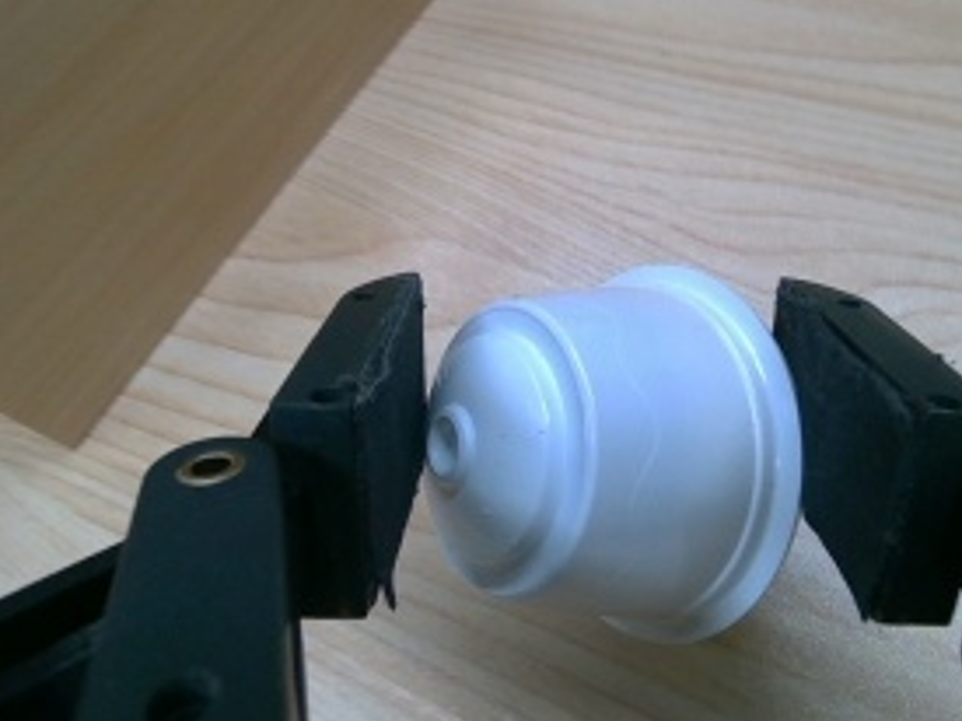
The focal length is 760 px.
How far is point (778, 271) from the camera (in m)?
0.155
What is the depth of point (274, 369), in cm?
16.2
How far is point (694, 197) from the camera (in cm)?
16.7
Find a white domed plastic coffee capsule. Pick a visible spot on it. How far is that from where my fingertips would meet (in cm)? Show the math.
Where the fingertips would meet: at (594, 355), depth ≈ 11.2 cm
White domed plastic coffee capsule: at (613, 442), depth ≈ 7.4 cm
Ahead = object depth - fingertip depth = 7.4 - 11.2 = -3.8 cm
Right of the fingertips ≈ -0.1 cm
Down from the fingertips ≈ 0.6 cm
Straight-line distance = √(ahead² + right² + down²) = √((-3.8)² + (-0.1)² + 0.6²) = 3.8 cm
